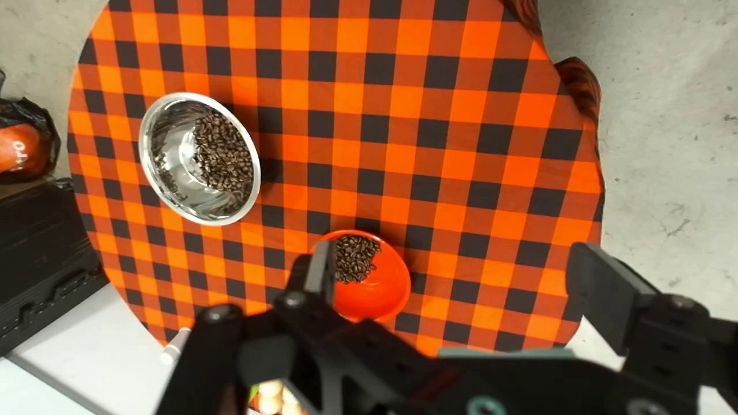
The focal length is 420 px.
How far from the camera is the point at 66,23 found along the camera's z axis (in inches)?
59.21

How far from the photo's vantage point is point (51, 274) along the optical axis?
1431 mm

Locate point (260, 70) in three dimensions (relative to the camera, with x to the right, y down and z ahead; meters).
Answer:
(-0.154, -0.197, 0.607)

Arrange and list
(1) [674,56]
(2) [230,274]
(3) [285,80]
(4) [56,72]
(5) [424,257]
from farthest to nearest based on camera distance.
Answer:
(4) [56,72] > (1) [674,56] > (2) [230,274] > (5) [424,257] > (3) [285,80]

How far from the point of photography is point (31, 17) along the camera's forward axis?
1.53m

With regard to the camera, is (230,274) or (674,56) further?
(674,56)

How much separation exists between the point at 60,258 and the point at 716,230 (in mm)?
2099

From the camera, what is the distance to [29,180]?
1.66 meters

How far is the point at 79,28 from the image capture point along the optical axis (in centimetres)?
150.0

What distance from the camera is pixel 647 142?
3.876ft

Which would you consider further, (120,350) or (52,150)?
(52,150)

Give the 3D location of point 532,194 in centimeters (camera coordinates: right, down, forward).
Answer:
(22.1, -1.8, 57.0)

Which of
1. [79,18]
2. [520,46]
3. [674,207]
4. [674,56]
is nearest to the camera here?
[520,46]

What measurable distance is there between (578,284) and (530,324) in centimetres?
54.8

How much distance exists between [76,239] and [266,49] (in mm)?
1402

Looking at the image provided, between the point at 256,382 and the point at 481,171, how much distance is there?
1.670ft

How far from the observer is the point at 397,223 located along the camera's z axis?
64.4 cm

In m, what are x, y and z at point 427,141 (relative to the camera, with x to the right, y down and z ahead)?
(0.081, -0.091, 0.581)

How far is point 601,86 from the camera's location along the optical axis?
3.805 ft

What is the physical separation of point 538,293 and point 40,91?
1.93 m

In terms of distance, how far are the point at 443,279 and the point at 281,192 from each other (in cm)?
29.0

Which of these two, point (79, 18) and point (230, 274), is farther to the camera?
point (79, 18)

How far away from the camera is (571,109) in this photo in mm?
518
